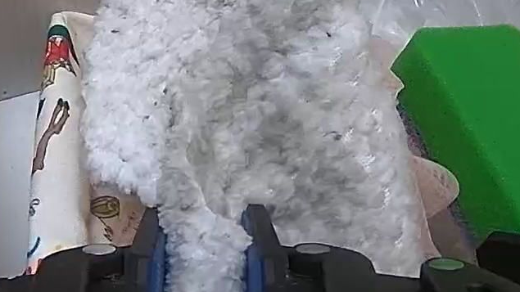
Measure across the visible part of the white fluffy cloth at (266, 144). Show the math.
Real span ≈ 7.3 cm
Endpoints: (100, 182), (398, 115)
Apparent span = √((398 − 100)² + (182 − 115)²) = 305 px
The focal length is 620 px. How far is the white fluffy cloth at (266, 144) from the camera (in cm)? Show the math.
Distance from the camera = focal length × real span / apparent span = 620 × 7.3 / 305 = 14.8 cm
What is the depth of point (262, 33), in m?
0.15
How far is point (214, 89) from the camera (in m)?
0.14
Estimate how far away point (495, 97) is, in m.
0.20
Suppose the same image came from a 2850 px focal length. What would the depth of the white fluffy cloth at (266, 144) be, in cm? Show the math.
Distance from the camera = focal length × real span / apparent span = 2850 × 7.3 / 305 = 68.2 cm
